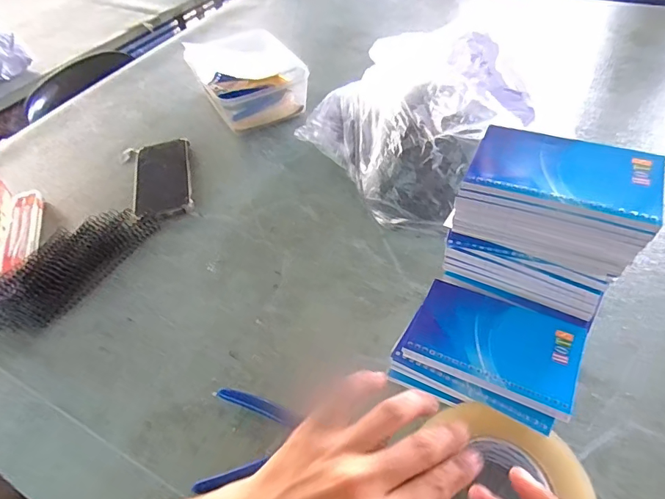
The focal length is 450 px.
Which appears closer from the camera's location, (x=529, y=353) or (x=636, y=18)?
(x=529, y=353)

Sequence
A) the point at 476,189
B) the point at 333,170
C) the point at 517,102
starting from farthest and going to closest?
1. the point at 333,170
2. the point at 517,102
3. the point at 476,189

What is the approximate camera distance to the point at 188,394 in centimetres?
44.6

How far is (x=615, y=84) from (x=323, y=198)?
4.119 feet

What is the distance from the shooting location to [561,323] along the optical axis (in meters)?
0.377

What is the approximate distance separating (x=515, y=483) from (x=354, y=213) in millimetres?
399

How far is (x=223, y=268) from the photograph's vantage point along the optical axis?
1.798ft

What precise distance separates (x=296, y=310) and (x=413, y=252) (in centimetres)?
15.5

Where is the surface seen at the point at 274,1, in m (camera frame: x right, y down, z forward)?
(-0.152, -0.653, 1.174)

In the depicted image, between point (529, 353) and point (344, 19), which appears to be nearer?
point (529, 353)

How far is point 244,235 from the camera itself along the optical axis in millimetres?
587

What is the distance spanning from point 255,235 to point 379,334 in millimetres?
224

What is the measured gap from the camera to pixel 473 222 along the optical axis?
1.210ft

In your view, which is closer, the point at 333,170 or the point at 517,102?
the point at 517,102

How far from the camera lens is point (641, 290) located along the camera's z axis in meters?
0.470

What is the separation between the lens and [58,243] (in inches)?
23.15

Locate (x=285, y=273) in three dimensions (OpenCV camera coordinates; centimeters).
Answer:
(-5.7, 2.9, 53.6)

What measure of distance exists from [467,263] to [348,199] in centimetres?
22.9

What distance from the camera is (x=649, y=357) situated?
41.5 cm

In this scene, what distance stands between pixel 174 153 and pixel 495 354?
0.572 m

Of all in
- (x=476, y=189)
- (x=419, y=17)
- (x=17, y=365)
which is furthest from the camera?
(x=419, y=17)

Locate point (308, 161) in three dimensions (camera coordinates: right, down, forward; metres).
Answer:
(-0.037, -0.136, 0.691)

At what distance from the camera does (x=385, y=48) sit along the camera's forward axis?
619 millimetres
